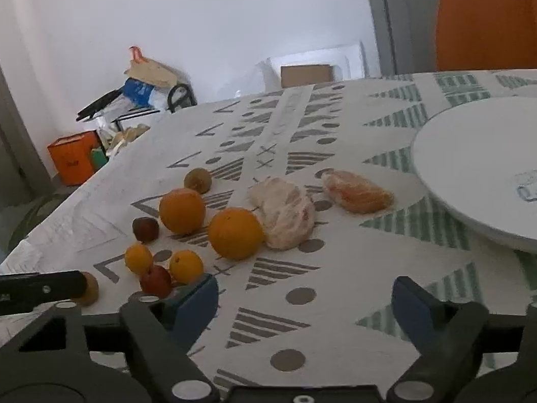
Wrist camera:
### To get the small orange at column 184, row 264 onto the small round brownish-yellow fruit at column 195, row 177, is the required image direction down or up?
up

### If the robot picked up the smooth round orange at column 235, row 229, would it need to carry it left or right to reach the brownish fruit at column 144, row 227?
left

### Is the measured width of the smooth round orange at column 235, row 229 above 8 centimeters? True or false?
false

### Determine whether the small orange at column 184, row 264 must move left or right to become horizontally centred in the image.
right

